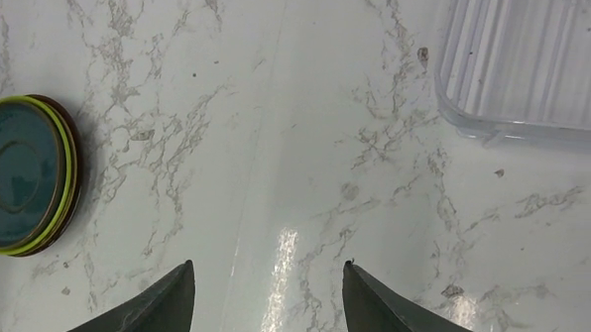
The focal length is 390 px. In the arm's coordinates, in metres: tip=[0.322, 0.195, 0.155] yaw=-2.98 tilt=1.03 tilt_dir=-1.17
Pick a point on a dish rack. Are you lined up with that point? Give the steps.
Dish rack: pixel (514, 69)
Where the gripper would land if it went straight down: (339, 269)
Gap right in the image ≈ 0.118 m
Gap up in the image ≈ 0.128 m
Image right, in the arm's axes = (cos(yaw), sin(yaw)) = (cos(-2.98), sin(-2.98)) = (-0.987, -0.161)
Image up, in the arm's axes = (-sin(yaw), cos(yaw)) = (0.161, -0.987)
Move = gap right × image right + gap up × image up = 0.118 × (-0.987, -0.161) + 0.128 × (0.161, -0.987) = (-0.096, -0.145) m
Goal = tip + move = (0.322, 0.195) + (-0.096, -0.145) = (0.226, 0.050) m
Length of the move = √((-0.096)² + (-0.145)²) = 0.174 m
Lined up (within 0.02 m)? 0.174 ≥ 0.02, so no
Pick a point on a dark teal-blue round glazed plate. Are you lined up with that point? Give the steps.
Dark teal-blue round glazed plate: pixel (11, 159)
Where the gripper would land if it went straight down: (339, 269)
Gap right in the image ≈ -0.309 m
Gap up in the image ≈ 0.107 m
Image right, in the arm's axes = (cos(yaw), sin(yaw)) = (cos(-2.98), sin(-2.98)) = (-0.987, -0.161)
Image up, in the arm's axes = (-sin(yaw), cos(yaw)) = (0.161, -0.987)
Move = gap right × image right + gap up × image up = -0.309 × (-0.987, -0.161) + 0.107 × (0.161, -0.987) = (0.322, -0.056) m
Goal = tip + move = (0.322, 0.195) + (0.322, -0.056) = (0.644, 0.139) m
Length of the move = √(0.322² + (-0.056)²) = 0.327 m
Lined up (within 0.02 m)? 0.327 ≥ 0.02, so no
